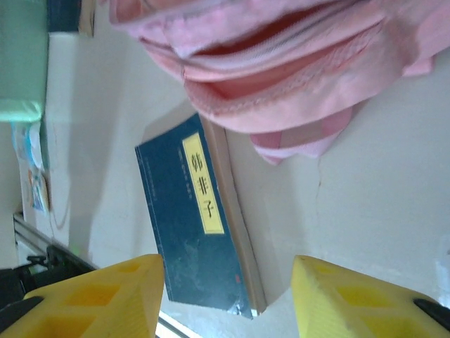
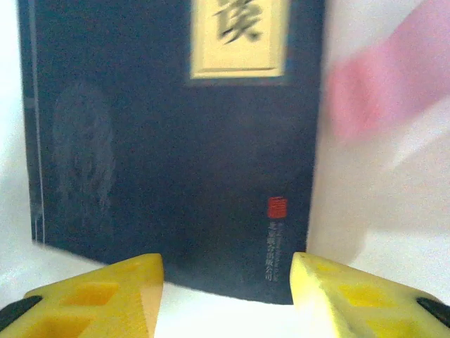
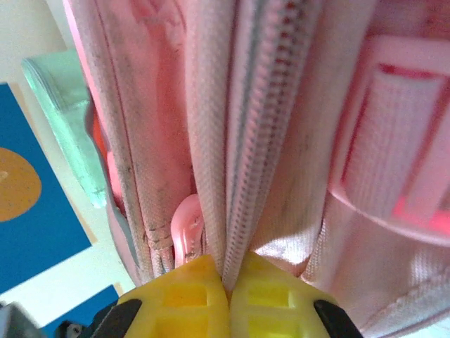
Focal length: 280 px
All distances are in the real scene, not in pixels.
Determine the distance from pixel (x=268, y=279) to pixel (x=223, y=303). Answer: Best guess: 0.016 meters.
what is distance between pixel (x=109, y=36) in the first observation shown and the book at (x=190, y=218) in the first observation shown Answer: Roughly 0.254 meters.
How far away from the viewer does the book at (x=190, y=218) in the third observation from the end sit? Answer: It's about 0.278 meters away.
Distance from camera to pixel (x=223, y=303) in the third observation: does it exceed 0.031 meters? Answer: yes
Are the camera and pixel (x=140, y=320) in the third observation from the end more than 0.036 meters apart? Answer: yes
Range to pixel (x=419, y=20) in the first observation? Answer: The camera is 0.121 meters from pixel (x=419, y=20) in the first observation.
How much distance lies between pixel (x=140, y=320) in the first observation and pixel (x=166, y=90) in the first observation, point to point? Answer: Approximately 0.256 meters.
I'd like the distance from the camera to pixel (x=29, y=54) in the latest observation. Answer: I'd say 0.585 meters.
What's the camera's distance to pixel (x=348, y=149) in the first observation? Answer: Depth: 0.191 meters.
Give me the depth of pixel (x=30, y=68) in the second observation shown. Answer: About 0.122 meters.
